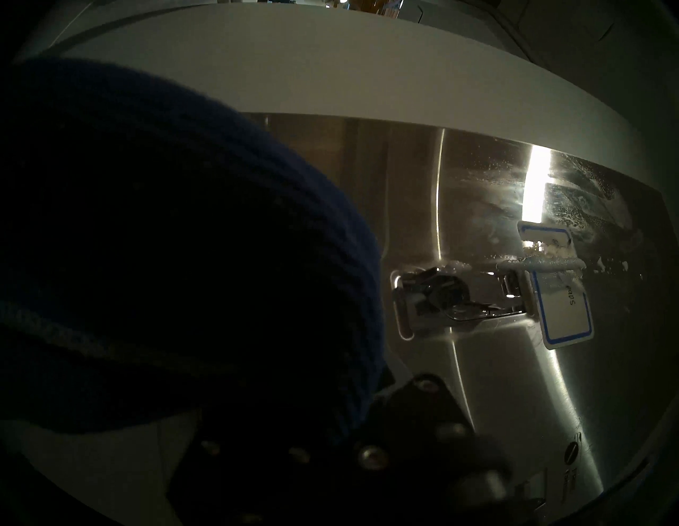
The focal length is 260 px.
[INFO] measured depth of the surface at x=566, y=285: 0.154 m
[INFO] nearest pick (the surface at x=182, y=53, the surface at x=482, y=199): the surface at x=482, y=199
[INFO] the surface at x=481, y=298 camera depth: 0.139 m
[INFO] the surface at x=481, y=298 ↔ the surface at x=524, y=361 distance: 0.044 m
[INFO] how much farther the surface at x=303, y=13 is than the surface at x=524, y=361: 0.152 m
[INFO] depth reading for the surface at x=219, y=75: 0.220 m
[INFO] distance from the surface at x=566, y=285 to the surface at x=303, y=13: 0.413 m
